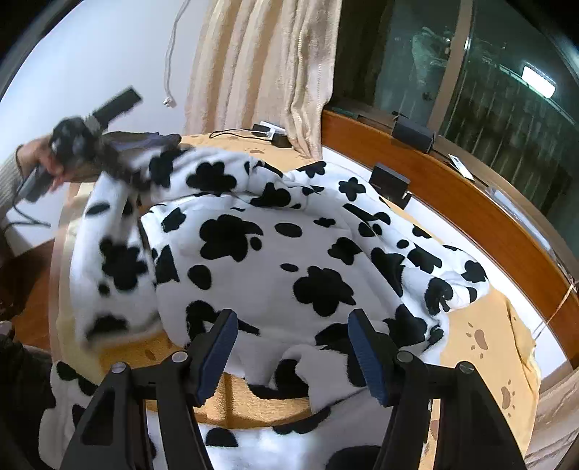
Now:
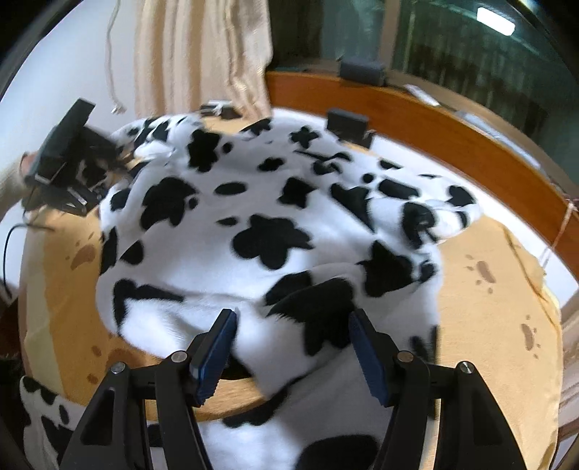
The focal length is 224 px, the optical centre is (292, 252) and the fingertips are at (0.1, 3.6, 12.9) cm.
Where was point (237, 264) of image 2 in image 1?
[295, 306]
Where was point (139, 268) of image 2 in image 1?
[209, 293]
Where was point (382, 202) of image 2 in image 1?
[412, 272]
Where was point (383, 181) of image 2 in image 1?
[414, 249]
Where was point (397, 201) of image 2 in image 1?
[425, 274]
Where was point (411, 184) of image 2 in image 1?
[437, 255]
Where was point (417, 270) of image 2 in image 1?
[428, 332]
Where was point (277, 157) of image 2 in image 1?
[331, 216]
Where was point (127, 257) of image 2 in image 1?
[193, 279]
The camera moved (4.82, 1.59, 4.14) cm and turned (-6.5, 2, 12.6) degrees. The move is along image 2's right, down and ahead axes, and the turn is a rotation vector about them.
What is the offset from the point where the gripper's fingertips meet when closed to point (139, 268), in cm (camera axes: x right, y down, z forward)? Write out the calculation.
Same point in image 1: (209, 293)
Lens distortion: too large to triangulate
Depth ≈ 13.9 cm
Right of the camera ≈ -11.6 cm
Down from the camera ≈ 1.2 cm
From the fingertips = (right, down, depth) - fingertips = (-11.6, 1.2, 13.9) - (0.1, 3.6, 12.9) = (-11.7, -2.4, 1.0) cm
Would closing now pinch that exact spot? no
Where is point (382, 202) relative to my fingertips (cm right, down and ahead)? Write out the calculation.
Same point in image 1: (412, 272)
Lens distortion: too large to triangulate
Depth ≈ 19.9 cm
Right of the camera ≈ 8.6 cm
Down from the camera ≈ -4.8 cm
From the fingertips = (right, down, depth) - fingertips = (8.6, -4.8, 19.9) - (0.1, 3.6, 12.9) = (8.5, -8.4, 7.0) cm
Would closing now pinch that exact spot? no
